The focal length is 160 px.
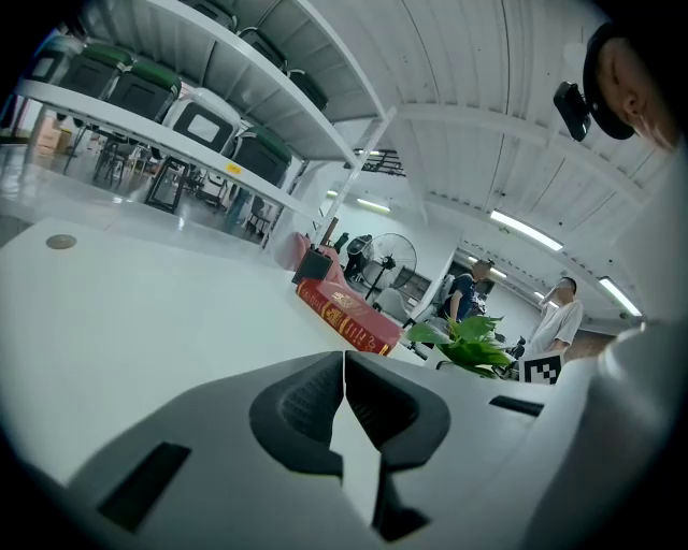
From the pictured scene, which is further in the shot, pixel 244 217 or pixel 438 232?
pixel 438 232

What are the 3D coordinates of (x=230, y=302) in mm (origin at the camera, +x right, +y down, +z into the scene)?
(-197, 56, 251)

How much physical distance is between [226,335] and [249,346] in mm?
35

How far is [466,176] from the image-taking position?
207.8 centimetres

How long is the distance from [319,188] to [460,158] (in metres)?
2.215

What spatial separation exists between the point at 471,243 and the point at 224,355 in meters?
5.693

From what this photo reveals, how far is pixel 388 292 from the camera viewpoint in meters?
1.778

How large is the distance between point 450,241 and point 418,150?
2.650m

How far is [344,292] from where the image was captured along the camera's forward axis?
0.521m

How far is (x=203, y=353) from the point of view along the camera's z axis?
0.137 metres

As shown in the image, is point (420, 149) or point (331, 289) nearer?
point (331, 289)

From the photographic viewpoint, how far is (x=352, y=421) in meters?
0.152

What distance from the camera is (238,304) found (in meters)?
0.258

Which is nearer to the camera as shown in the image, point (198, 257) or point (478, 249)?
point (198, 257)

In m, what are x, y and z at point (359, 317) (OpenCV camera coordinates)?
(0.038, 0.109, 0.368)

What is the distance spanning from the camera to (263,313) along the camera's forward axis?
0.279 metres

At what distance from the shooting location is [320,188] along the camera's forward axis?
1324 millimetres

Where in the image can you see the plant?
(473, 342)
